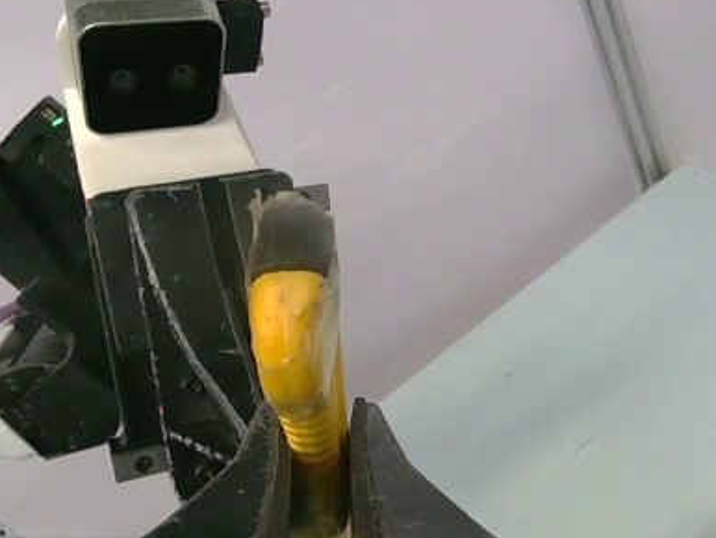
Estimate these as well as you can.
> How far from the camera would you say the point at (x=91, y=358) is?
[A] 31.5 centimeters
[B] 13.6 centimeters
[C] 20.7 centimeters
A
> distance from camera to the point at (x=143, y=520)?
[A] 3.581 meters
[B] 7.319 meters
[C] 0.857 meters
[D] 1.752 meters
C
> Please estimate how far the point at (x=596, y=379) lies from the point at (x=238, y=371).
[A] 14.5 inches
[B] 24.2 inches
B
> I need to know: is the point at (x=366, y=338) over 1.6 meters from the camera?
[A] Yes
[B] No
B
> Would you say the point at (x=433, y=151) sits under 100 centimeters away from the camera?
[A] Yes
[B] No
A
